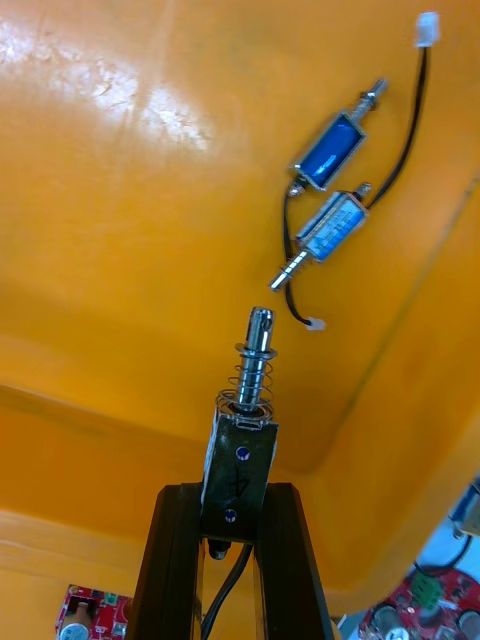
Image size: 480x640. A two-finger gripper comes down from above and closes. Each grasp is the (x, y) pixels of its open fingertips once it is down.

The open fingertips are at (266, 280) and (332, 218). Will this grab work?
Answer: No

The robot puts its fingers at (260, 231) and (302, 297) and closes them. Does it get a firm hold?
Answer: Yes

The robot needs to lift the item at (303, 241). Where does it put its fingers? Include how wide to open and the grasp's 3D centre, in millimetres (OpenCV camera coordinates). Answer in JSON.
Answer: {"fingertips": [[267, 242], [414, 188]], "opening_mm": 70, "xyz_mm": [50, -43, 177]}

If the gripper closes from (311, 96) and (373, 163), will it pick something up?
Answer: Yes

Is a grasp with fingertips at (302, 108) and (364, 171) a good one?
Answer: Yes

